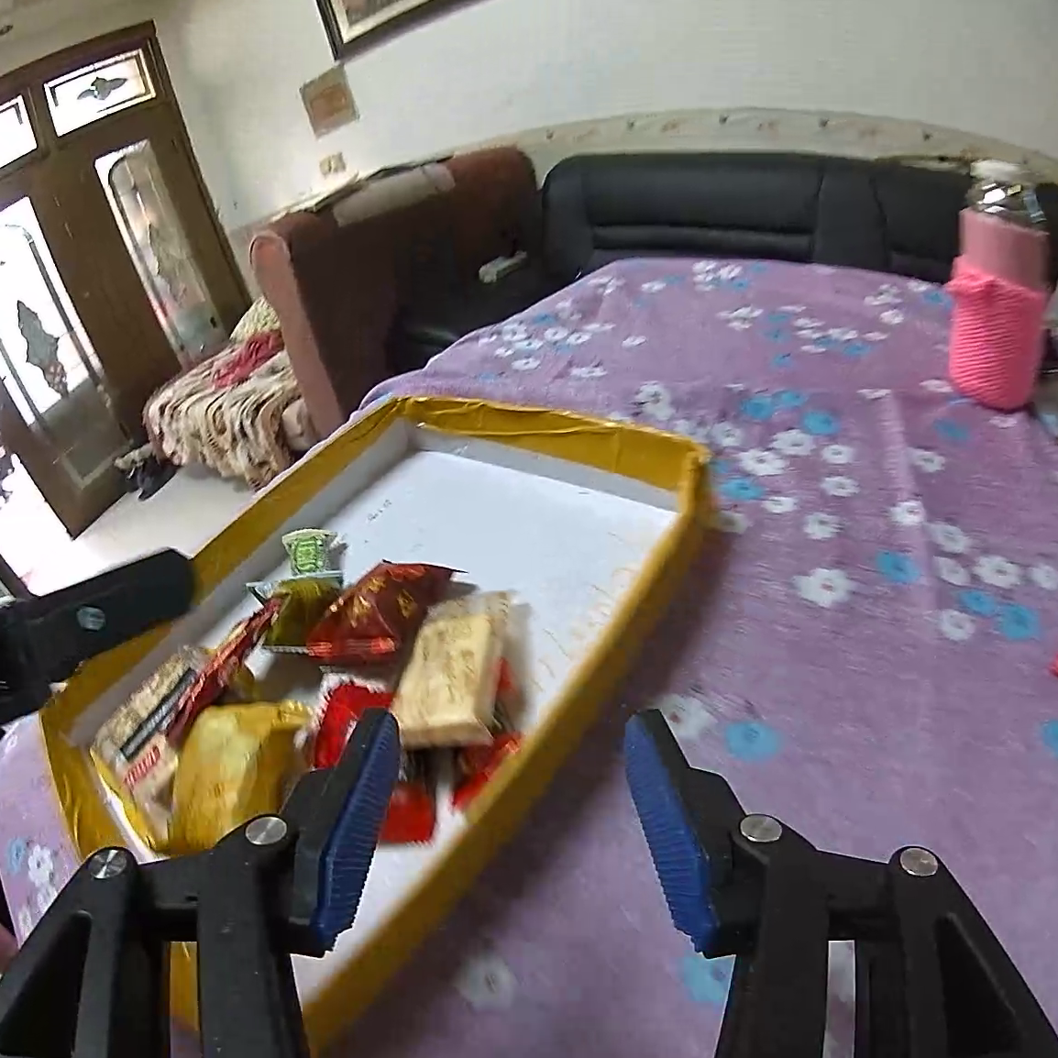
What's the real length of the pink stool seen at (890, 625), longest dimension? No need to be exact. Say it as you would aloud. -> can't see any pink stool
Give the pixel coordinates of a pale yellow biscuit packet. -> (453, 668)
Point to a dark red packet. -> (379, 619)
Find a black sofa and give the pixel. -> (723, 212)
